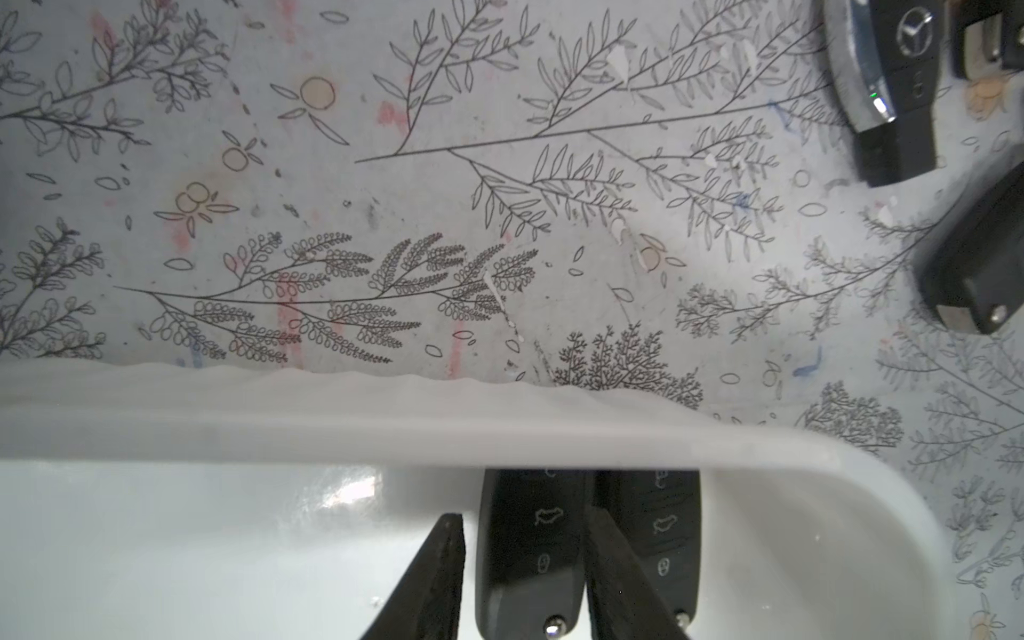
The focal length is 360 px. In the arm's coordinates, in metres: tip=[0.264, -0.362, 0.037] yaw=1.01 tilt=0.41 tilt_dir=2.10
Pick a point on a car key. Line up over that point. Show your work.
Car key: at (529, 549)
Going straight down, the gripper lands at: (516, 520)
Gap right in the picture ≈ 0.004 m
Gap up in the picture ≈ -0.010 m
Picture right, in the arm's axes = (cos(yaw), sin(yaw)) = (cos(1.01), sin(1.01)) = (0.532, 0.847)
Picture up, in the arm's axes = (-sin(yaw), cos(yaw)) = (-0.847, 0.532)
Move = gap right × picture right + gap up × picture up = 0.004 × (0.532, 0.847) + (-0.010) × (-0.847, 0.532) = (0.011, -0.002) m
Target = tip + move = (0.264, -0.362) + (0.011, -0.002) = (0.275, -0.364) m
Length of the move = √(0.011² + (-0.002)²) = 0.011 m
Lined up to begin with (within 0.02 m)? 0.011 < 0.02, so yes
